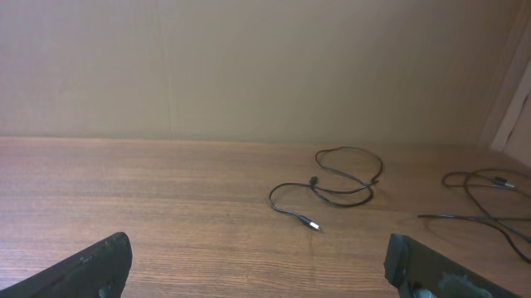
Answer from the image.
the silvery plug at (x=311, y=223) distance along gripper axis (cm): 22.5
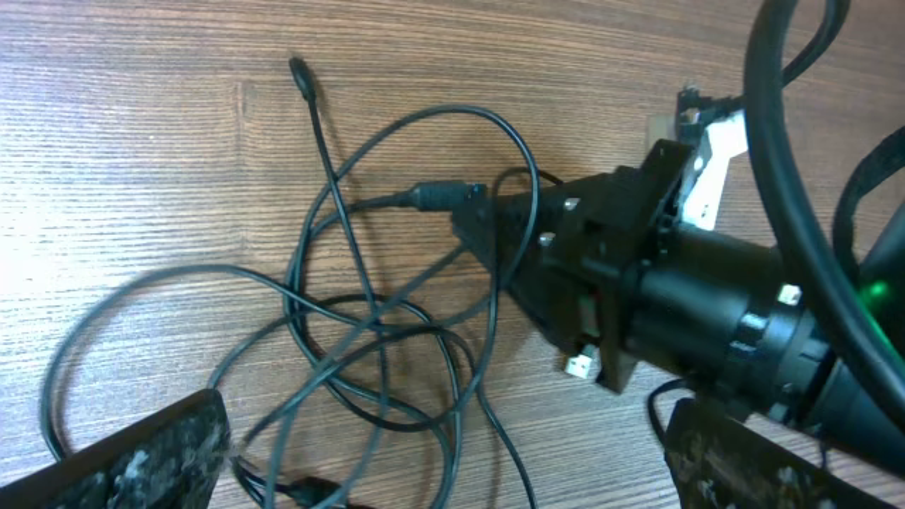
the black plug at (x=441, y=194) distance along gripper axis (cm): 15.6
